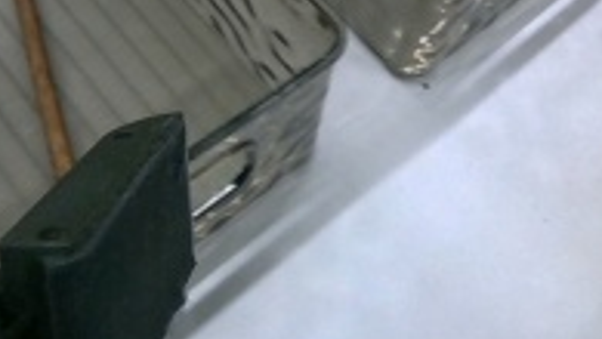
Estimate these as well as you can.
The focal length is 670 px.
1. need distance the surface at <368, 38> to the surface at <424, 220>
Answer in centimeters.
About 7.2 cm apart.
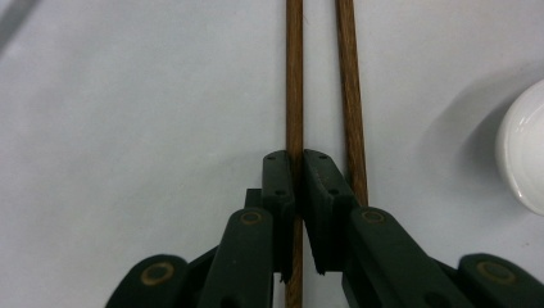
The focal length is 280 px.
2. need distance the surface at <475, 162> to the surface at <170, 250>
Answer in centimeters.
About 12.8 cm apart.
